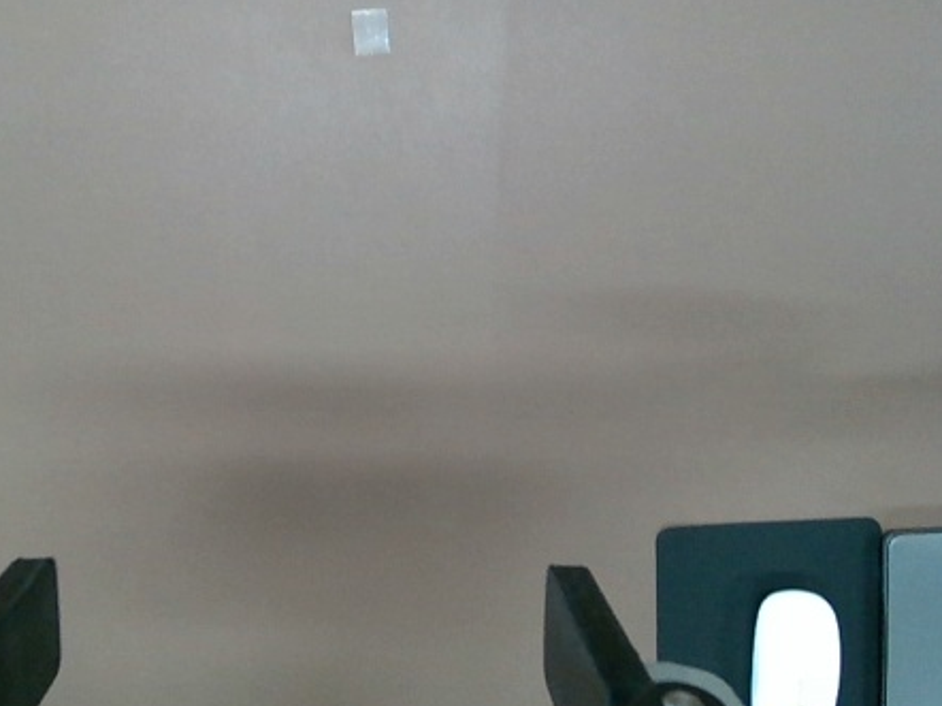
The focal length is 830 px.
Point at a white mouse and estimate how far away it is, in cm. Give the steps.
Pixel: (798, 645)
Edges: (752, 662), (839, 667)
Size in the image = √((839 − 752)² + (667 − 662)²) = 87 px
Physical size ≈ 6.1 cm
Distance = focal length × physical size ÷ size in the image = 830 × 6.1 ÷ 87 = 58.2 cm
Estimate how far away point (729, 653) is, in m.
0.60
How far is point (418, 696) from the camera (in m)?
0.61
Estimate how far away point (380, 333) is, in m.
0.58
